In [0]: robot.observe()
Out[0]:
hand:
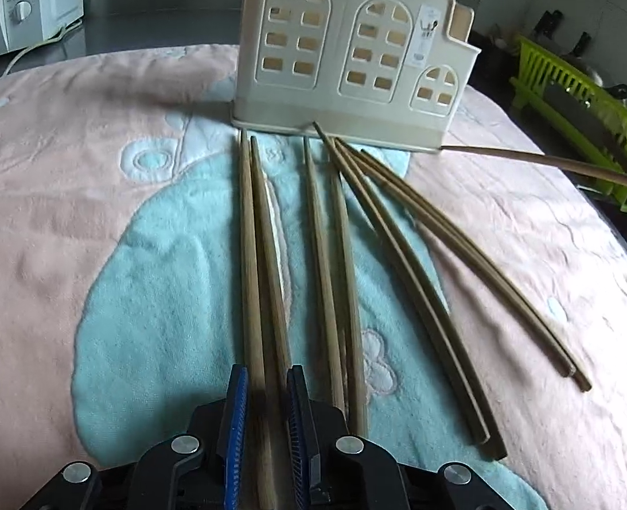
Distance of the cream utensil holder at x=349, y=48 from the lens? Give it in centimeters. around 22.0 centimeters
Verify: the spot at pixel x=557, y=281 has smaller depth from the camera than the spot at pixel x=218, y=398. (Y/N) N
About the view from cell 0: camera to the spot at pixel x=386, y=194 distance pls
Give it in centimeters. around 23.9 centimeters
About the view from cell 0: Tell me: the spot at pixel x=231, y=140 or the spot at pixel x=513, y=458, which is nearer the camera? the spot at pixel x=513, y=458
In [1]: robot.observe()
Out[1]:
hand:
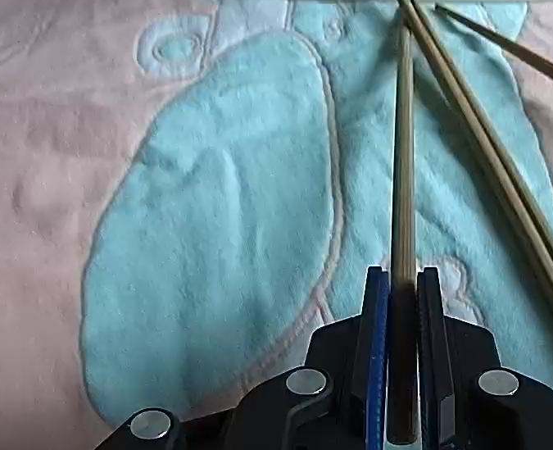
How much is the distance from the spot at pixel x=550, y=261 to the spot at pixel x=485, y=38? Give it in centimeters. around 13.8 centimeters
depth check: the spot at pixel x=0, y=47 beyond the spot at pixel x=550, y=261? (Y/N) Y
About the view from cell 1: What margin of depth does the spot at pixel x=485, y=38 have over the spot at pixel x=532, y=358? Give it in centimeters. around 9.0 centimeters
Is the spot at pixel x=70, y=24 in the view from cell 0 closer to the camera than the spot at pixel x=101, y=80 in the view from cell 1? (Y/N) N
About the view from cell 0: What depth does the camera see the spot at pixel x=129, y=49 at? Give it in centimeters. around 40.7 centimeters
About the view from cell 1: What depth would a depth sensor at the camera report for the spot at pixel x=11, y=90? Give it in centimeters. around 24.1 centimeters
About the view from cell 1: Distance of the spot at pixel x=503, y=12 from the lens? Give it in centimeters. around 25.6 centimeters
